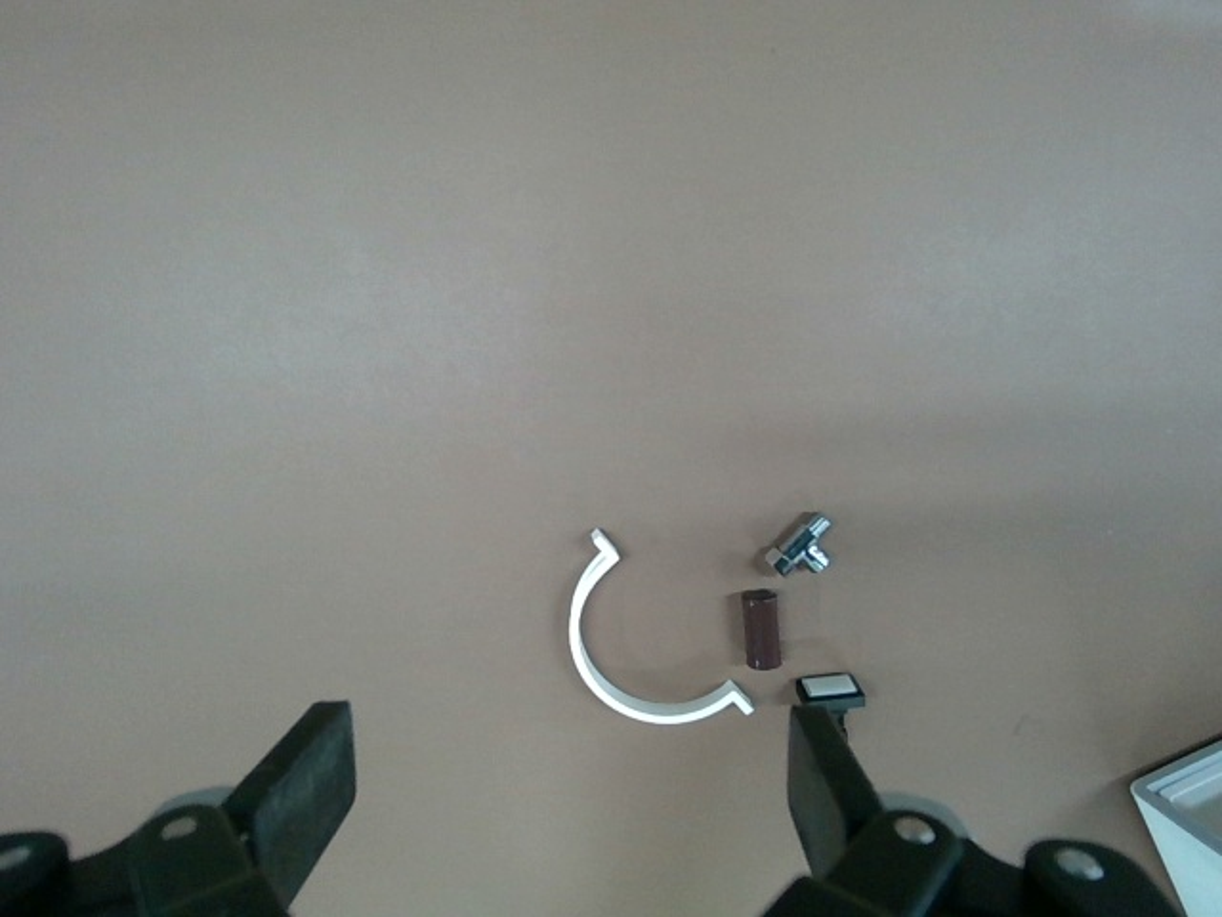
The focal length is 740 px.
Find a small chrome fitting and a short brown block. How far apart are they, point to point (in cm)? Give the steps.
Small chrome fitting: pixel (797, 545), depth ≈ 60.2 cm
Short brown block: pixel (762, 631), depth ≈ 60.7 cm
Offset across the image ≈ 7.6 cm
Depth offset = 60.7 − 60.2 = 0.5 cm
Straight-line distance = √(offset across the image² + depth offset²) = √(7.6² + 0.5²) = 7.6 cm
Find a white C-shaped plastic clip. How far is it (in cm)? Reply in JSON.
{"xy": [659, 713], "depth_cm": 62.0}
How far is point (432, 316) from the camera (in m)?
0.589
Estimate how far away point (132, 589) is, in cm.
61.3
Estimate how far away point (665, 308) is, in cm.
59.2
